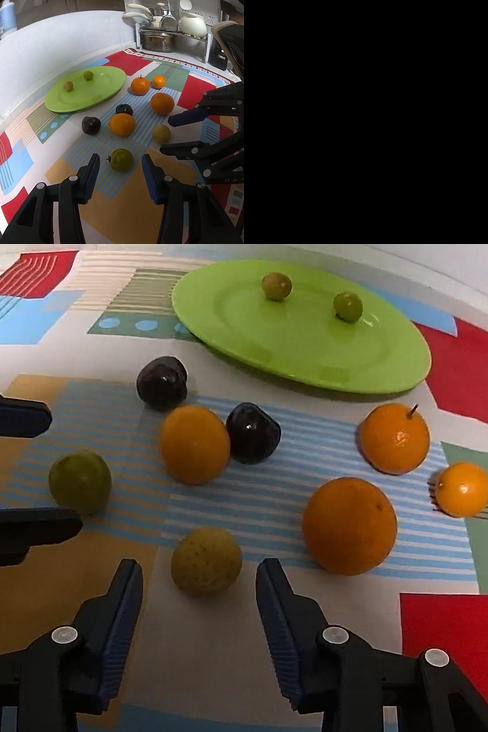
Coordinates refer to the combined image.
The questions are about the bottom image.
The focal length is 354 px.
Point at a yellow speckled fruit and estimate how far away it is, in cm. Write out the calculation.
Pixel: (205, 560)
Endpoints: (170, 562), (242, 562)
Size in the image = 242 - 170 = 72 px
Actual size ≈ 2.6 cm
Depth = focal length × actual size / size in the image = 354 × 2.6 / 72 = 12.8 cm
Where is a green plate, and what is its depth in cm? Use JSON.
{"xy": [384, 360], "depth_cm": 23.1}
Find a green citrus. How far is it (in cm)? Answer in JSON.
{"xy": [80, 481], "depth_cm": 14.0}
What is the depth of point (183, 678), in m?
0.11
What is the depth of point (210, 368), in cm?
22.3
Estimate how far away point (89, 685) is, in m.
0.06
